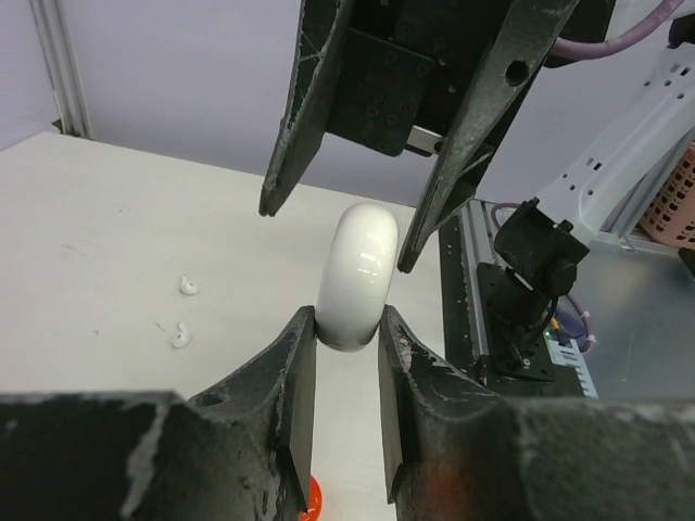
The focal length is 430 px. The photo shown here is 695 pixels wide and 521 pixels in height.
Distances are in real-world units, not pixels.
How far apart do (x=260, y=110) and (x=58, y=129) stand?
1.237 ft

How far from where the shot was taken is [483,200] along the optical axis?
2.596ft

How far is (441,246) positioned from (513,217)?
19.6cm

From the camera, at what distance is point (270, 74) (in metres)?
0.700

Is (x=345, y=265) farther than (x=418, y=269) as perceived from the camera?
No

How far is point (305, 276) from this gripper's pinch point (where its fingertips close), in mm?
398

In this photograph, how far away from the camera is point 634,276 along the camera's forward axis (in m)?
0.674

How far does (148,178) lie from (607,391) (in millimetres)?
695

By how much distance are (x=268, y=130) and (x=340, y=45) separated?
62.7 centimetres

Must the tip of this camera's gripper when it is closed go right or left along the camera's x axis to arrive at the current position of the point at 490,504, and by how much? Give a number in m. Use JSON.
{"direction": "right", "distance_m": 0.016}

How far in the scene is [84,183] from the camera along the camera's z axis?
0.622 meters

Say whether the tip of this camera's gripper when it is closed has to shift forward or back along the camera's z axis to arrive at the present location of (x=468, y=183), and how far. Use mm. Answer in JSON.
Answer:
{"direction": "forward", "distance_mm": 43}

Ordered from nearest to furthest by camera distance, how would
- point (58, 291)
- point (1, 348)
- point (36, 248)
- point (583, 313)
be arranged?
point (1, 348), point (58, 291), point (36, 248), point (583, 313)

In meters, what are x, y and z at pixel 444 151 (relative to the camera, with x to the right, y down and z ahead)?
(0.032, -0.038, 0.150)

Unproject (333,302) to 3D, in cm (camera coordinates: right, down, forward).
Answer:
(-0.6, 1.2, 11.8)

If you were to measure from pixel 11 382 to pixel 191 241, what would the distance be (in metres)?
0.249

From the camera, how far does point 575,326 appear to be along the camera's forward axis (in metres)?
0.541

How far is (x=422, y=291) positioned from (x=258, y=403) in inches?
19.67

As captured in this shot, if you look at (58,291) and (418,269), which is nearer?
(58,291)

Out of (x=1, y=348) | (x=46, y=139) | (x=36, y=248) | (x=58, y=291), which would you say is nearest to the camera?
(x=1, y=348)

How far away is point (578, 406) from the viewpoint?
0.034 meters

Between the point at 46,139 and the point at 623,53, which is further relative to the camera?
the point at 46,139

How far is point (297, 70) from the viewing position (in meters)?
0.151

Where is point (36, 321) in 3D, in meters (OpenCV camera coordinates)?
(-0.318, 0.062, 0.418)

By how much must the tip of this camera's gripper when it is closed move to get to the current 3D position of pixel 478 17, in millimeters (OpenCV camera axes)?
(51, -113, 14)

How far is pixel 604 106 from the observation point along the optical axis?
2.210 ft

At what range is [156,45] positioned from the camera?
0.693m
